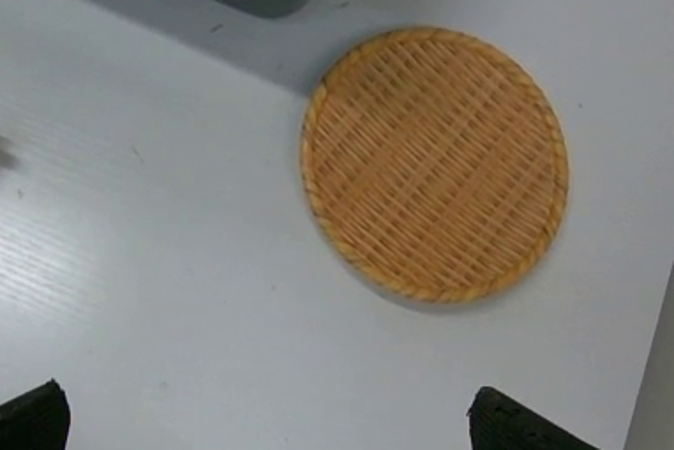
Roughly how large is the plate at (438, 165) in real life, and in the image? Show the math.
Actual span ≈ 17.6 cm
Edge pixels: (434, 29), (434, 302)
Span in the image = 302 − 29 = 273 px
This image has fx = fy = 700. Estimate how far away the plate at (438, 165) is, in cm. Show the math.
Depth = focal length × actual span ÷ span in the image = 700 × 17.6 ÷ 273 = 45.1 cm
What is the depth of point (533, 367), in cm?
45.3
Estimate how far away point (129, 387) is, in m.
0.408
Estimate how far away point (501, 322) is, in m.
0.451
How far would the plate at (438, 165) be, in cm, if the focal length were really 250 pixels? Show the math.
Depth = focal length × actual span ÷ span in the image = 250 × 17.6 ÷ 273 = 16.1 cm
